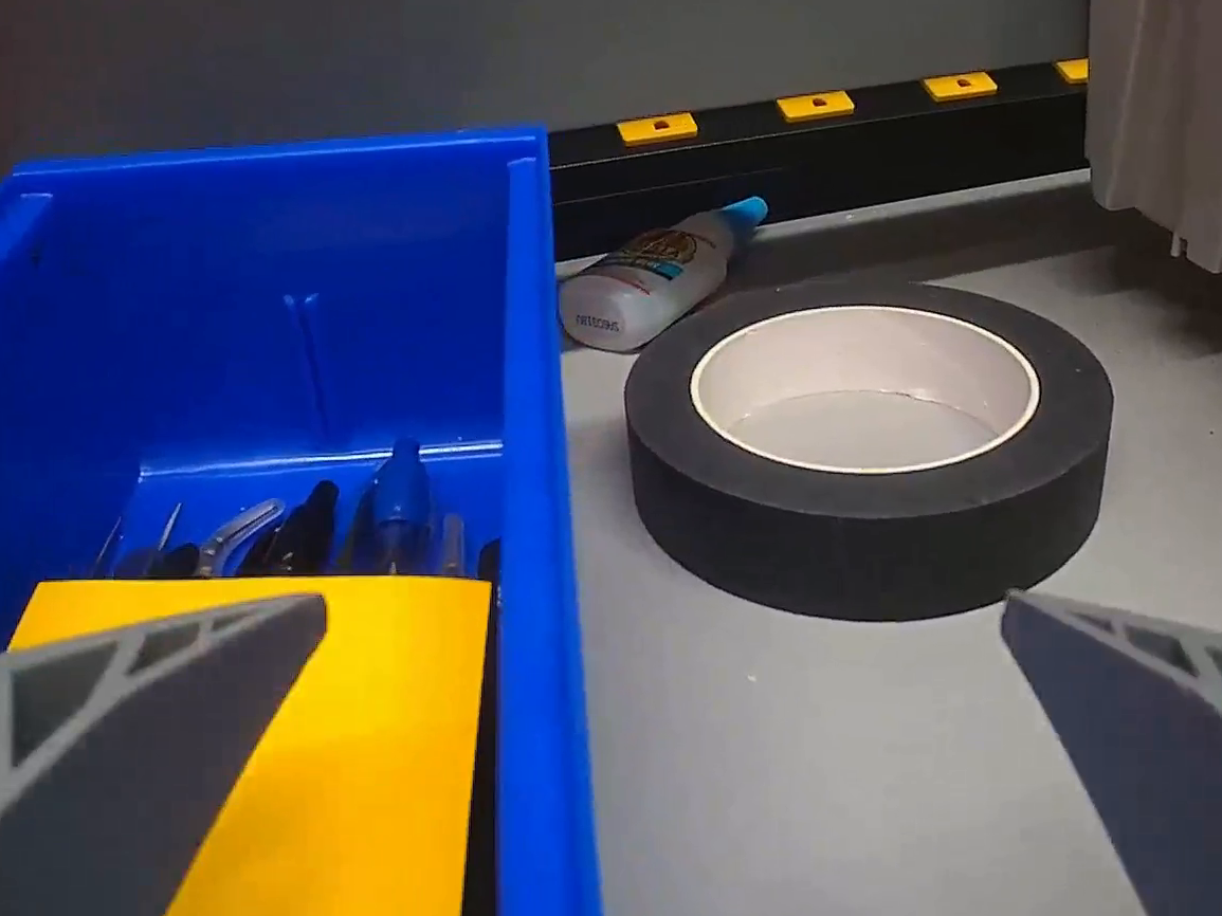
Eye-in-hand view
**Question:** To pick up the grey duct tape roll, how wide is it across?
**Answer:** 100 mm.

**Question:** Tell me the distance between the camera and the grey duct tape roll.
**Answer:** 225 mm.

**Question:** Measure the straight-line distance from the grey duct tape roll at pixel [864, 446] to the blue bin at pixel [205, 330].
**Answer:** 142 mm.

